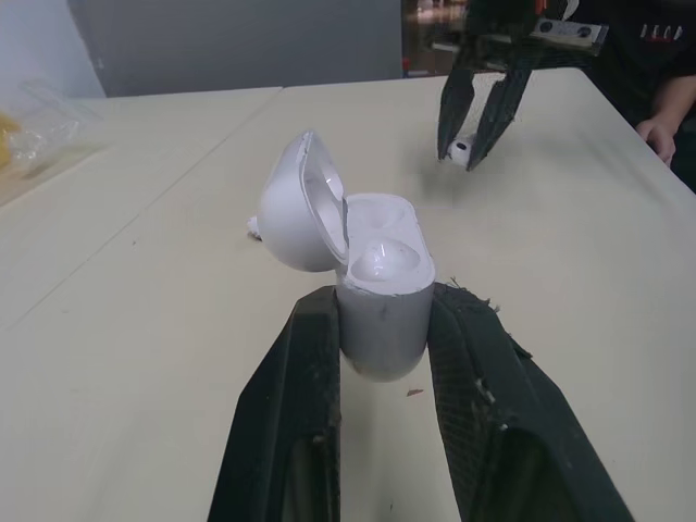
The distance separating the point at x=231, y=476 and the earbud case at x=375, y=289 is roughly 0.040 m.
Measured in 3D, the distance from the point at x=418, y=332 to the point at x=75, y=266 is 0.290 m.
Relative to the camera, the earbud case at x=375, y=289 sits at a depth of 0.081 m.
The camera is separated from the point at x=376, y=505 by 0.140 m.
The segment joining the point at x=248, y=406 and the point at x=532, y=184 has a length of 0.299 m.
From where the picture was taken, the point at x=248, y=406 is about 0.065 m away.
